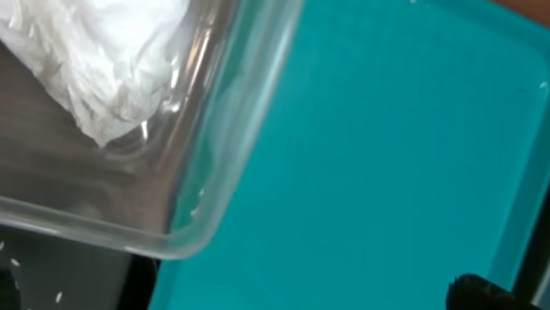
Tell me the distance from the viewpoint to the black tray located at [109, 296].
about 11.6 in
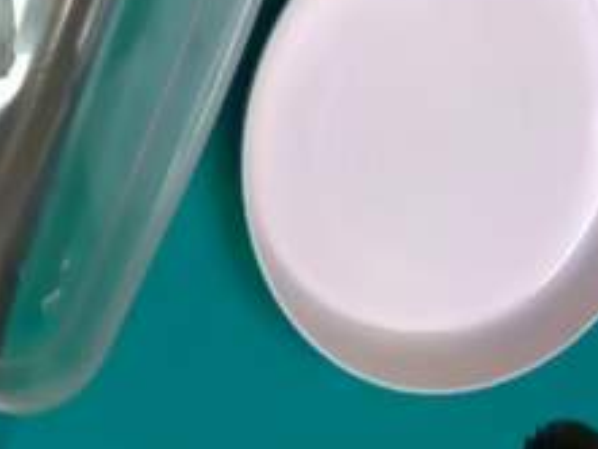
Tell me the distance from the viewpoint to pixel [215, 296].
about 12.6 in
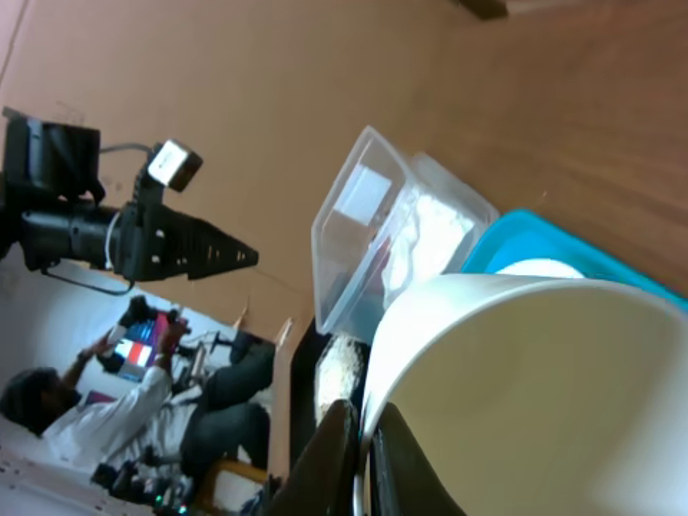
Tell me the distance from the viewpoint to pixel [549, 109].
about 17.5 in
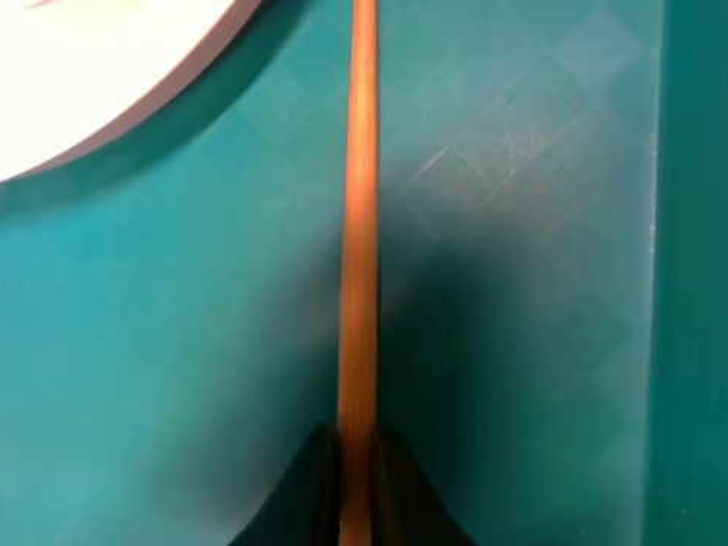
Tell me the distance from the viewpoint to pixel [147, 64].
about 3.5 in
